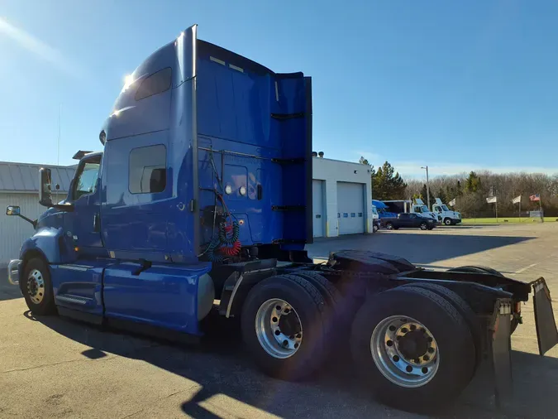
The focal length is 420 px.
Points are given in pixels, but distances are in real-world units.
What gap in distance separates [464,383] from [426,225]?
3733 cm

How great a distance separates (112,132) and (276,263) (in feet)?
9.90

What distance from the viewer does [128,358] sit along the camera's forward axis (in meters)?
5.00

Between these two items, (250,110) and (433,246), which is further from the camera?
(433,246)

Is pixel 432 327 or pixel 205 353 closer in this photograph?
pixel 432 327

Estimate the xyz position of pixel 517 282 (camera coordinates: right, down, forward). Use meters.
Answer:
(2.37, 0.73, 4.17)

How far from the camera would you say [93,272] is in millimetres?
6062

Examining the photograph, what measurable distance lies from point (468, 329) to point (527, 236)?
26576mm

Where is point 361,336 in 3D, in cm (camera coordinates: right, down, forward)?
(74, 114, 376)

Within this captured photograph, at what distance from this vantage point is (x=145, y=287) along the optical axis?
527 centimetres

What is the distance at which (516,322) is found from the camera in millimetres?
4172

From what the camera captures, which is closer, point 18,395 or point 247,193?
point 18,395

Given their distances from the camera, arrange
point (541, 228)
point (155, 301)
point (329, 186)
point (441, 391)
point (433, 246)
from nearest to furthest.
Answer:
1. point (441, 391)
2. point (155, 301)
3. point (433, 246)
4. point (329, 186)
5. point (541, 228)

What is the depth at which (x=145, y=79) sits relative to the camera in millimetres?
5625

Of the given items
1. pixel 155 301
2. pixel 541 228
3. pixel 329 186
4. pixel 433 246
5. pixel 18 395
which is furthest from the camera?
pixel 541 228

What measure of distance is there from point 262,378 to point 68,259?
13.7 feet

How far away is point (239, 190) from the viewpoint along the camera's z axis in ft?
18.9

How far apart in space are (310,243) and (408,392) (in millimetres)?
3109

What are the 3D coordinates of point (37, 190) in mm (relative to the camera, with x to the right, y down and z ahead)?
(-9005, -694, 15648)

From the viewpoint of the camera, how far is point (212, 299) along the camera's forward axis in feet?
16.3

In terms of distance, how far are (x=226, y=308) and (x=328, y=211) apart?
24.5m

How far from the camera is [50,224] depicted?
7301mm

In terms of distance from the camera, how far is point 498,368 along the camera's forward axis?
327cm
